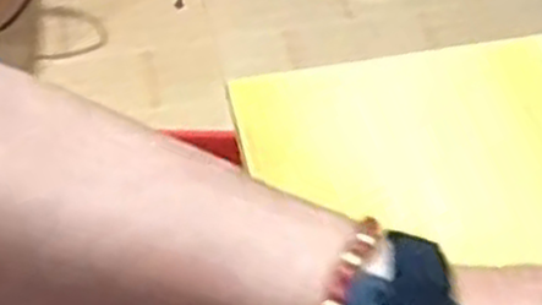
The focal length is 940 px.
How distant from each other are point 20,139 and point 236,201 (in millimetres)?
67

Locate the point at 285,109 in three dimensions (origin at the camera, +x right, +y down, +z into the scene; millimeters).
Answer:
(7, -20, 449)

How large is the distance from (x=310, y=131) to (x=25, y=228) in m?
0.215

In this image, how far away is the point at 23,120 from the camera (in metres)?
0.272

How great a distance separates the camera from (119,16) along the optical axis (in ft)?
3.717

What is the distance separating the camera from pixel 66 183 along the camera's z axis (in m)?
0.269

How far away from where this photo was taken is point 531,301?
290 millimetres

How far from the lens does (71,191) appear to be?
269 millimetres

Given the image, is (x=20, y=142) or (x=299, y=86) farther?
(x=299, y=86)

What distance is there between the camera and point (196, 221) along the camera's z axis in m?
0.280

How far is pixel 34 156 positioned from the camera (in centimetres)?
26.8

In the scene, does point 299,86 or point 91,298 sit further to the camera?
point 299,86

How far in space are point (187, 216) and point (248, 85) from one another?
0.560 ft

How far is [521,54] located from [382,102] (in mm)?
74

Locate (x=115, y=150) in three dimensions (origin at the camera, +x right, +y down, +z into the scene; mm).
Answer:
(-46, -1, 281)

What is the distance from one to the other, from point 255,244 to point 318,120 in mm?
181

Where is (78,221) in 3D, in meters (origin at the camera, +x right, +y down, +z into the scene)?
(-0.054, 0.019, 0.266)

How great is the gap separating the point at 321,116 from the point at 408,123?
0.148 ft

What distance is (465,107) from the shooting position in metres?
0.468

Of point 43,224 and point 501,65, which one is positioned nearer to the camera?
point 43,224

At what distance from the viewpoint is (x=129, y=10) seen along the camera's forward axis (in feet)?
3.713
